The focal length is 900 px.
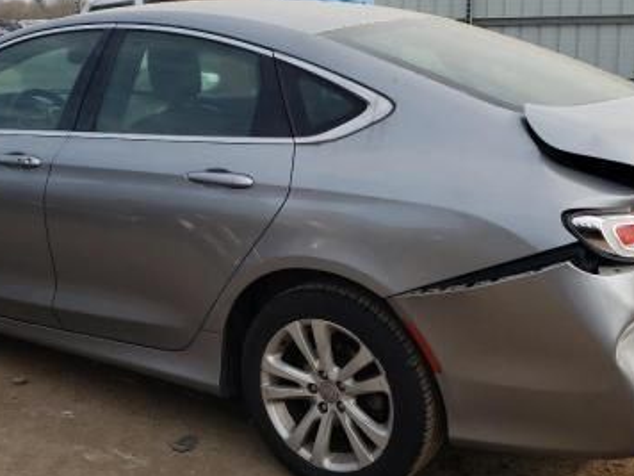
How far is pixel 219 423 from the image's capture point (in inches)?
142

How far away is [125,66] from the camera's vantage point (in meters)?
3.53

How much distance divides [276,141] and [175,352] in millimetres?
890

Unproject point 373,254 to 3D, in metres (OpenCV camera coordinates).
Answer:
(0.17, 0.05, 2.74)

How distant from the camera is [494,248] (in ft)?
8.42

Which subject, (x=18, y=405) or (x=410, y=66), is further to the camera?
(x=18, y=405)

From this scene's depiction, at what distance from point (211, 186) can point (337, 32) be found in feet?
2.33

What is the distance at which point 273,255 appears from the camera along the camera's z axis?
2.95 meters

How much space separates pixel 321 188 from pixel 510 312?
71 centimetres

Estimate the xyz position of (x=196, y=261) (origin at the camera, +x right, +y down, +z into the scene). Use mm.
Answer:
(-423, 81, 3156)

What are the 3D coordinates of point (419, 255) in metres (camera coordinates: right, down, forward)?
(0.30, 0.05, 2.67)

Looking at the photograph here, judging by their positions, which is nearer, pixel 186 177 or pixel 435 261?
pixel 435 261

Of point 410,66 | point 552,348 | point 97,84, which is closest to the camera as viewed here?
point 552,348

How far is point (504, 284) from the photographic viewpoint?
8.39ft

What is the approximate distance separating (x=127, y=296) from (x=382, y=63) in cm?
129

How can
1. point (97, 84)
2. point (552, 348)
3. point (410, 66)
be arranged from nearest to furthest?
point (552, 348) → point (410, 66) → point (97, 84)

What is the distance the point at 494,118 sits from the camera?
9.02 feet

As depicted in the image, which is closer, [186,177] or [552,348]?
[552,348]

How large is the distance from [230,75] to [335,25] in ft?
1.40

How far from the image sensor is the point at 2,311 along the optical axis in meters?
3.86

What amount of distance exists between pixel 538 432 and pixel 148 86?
6.21ft

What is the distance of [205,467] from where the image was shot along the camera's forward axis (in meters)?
3.24

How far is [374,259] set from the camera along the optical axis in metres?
2.74
